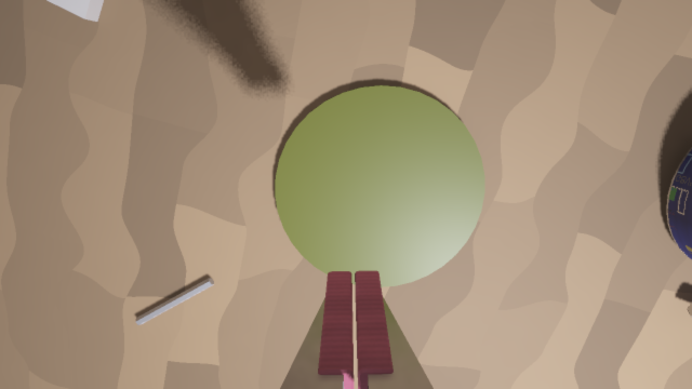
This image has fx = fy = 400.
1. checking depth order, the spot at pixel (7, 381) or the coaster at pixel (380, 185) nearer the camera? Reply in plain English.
That would be the coaster at pixel (380, 185).
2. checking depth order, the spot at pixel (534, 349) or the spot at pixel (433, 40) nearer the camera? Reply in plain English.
That would be the spot at pixel (433, 40).
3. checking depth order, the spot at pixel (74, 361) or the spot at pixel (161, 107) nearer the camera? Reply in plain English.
That would be the spot at pixel (161, 107).
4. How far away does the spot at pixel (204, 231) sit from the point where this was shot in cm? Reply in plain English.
Somewhere near 20.1 cm.
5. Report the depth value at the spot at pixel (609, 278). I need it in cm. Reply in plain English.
About 20.6 cm from the camera.
